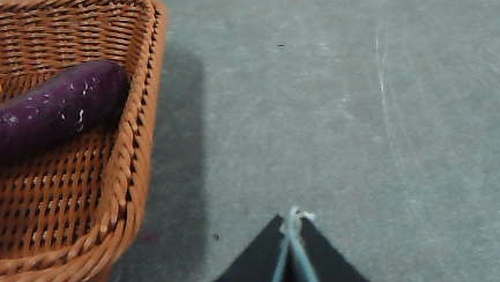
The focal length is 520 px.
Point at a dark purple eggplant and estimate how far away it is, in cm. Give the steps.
Pixel: (84, 97)
Edges: (14, 97), (38, 152)
Size in pixels = √((38 − 14)² + (152 − 97)²) = 60 px
Actual size ≈ 3.4 cm
Distance from the camera = focal length × actual size ÷ size in pixels = 520 × 3.4 ÷ 60 = 29.5 cm
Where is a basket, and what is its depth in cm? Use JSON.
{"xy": [64, 208], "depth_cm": 28.8}
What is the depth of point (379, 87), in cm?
43.0
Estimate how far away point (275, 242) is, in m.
0.11
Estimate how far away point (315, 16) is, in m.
0.55
